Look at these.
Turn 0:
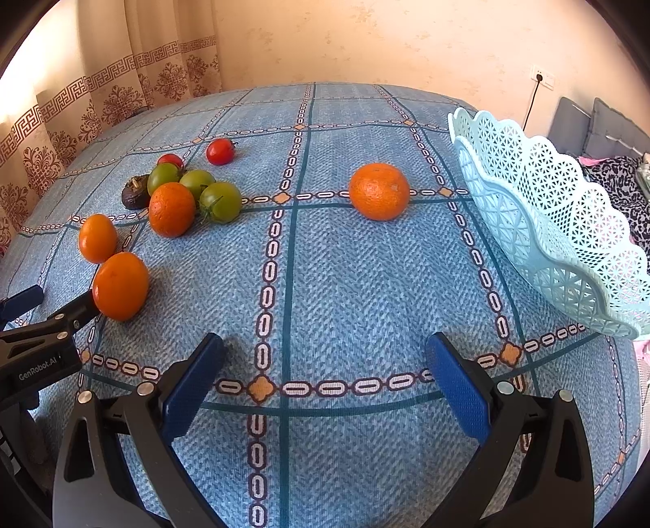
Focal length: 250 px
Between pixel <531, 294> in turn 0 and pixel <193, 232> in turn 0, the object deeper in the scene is pixel <193, 232> in turn 0.
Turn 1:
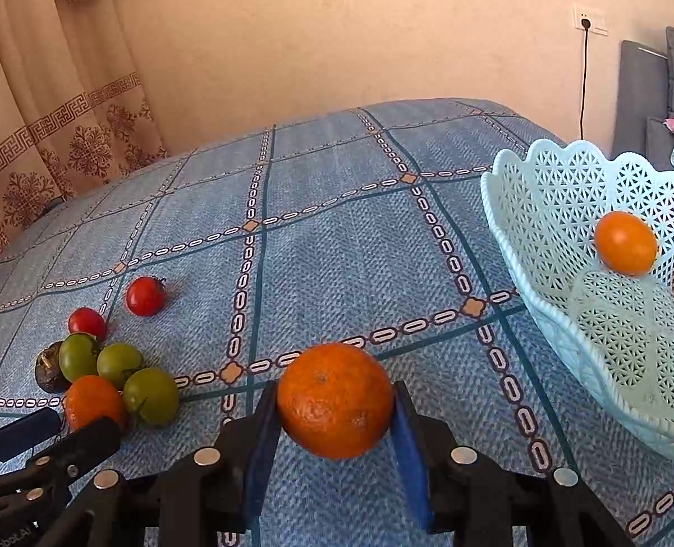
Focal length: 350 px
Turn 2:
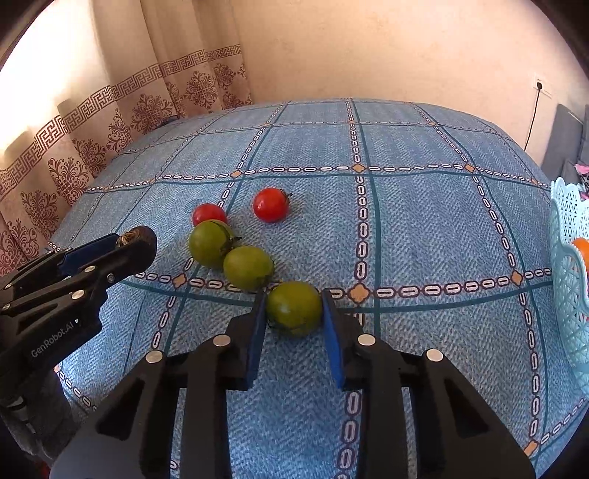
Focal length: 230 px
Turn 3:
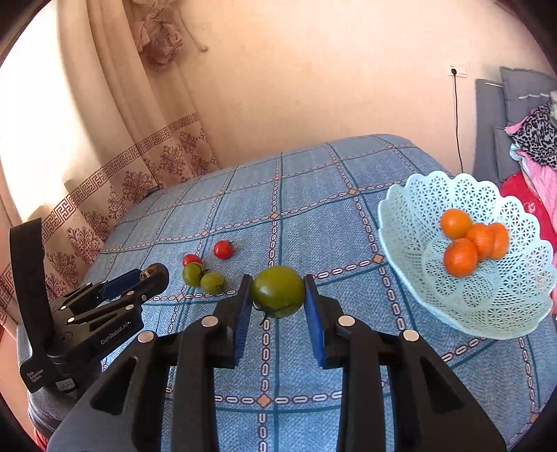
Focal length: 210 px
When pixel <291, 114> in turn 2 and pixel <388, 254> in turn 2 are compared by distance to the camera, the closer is pixel <388, 254> in turn 2.
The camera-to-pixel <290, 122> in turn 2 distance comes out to 303 mm.
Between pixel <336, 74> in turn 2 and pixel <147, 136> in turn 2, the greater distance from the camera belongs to pixel <336, 74> in turn 2.
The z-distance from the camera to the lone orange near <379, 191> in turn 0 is 138 mm.
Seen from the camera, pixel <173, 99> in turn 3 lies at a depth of 885 mm.
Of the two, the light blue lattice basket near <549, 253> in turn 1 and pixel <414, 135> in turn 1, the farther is pixel <414, 135> in turn 1.
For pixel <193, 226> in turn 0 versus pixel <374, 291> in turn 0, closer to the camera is pixel <374, 291> in turn 0.
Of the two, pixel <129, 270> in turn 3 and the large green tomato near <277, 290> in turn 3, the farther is pixel <129, 270> in turn 3.
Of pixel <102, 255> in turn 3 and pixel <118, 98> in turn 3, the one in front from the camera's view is pixel <102, 255> in turn 3.
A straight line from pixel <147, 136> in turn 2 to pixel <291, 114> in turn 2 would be 352 mm long.
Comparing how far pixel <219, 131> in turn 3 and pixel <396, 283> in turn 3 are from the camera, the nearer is pixel <396, 283> in turn 3.
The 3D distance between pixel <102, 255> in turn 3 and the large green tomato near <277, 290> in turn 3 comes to 510 mm.
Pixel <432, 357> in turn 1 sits 148 mm from the camera.
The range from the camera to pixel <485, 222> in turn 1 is 209 mm.
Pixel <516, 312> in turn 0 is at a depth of 108 mm.
